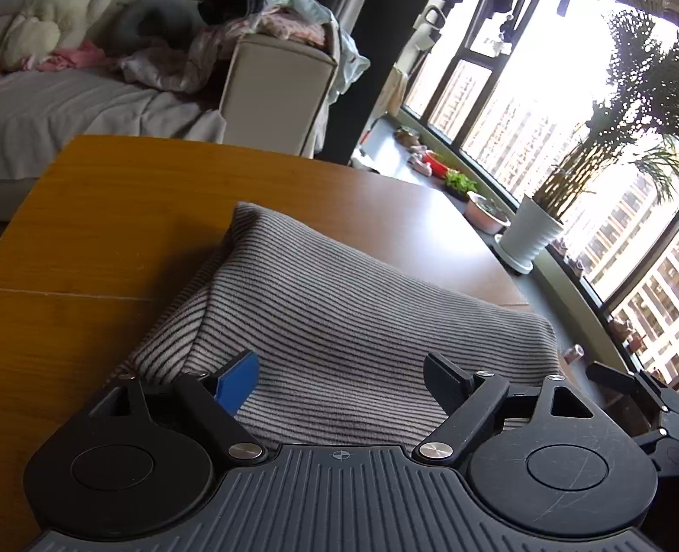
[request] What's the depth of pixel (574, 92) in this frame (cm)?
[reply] That's 161.9 cm.
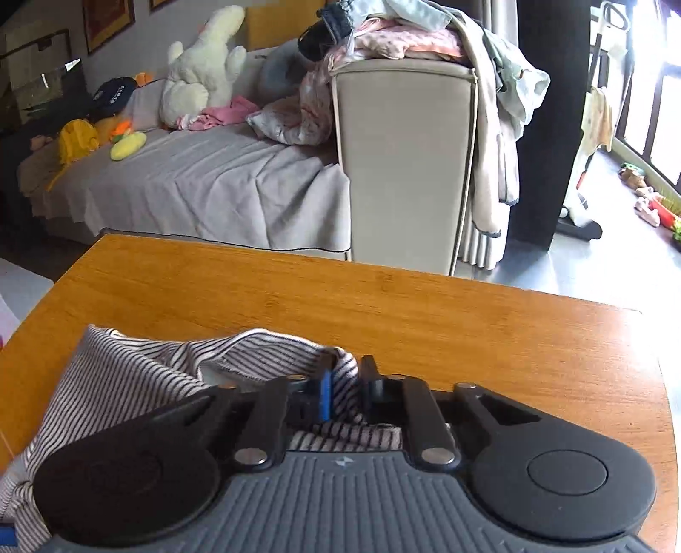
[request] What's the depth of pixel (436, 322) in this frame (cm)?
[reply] That's 19.3 cm.
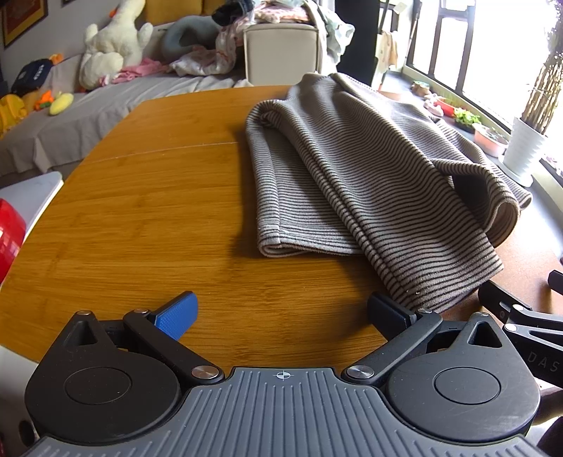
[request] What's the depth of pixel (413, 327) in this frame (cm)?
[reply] That's 8.3 cm.
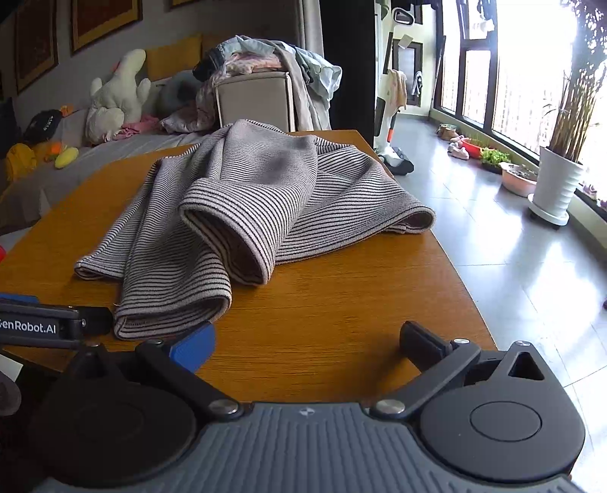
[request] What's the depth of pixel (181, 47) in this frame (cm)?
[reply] That's 121.8 cm.
